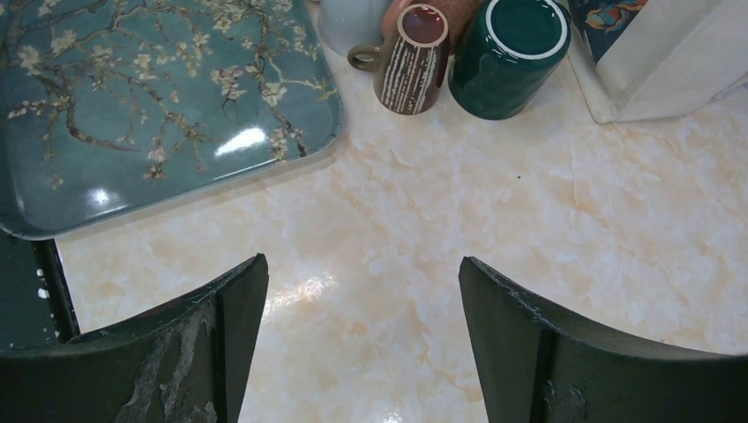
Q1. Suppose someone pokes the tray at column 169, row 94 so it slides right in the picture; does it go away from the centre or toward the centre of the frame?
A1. Toward the centre

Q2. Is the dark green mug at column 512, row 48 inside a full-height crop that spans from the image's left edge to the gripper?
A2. No

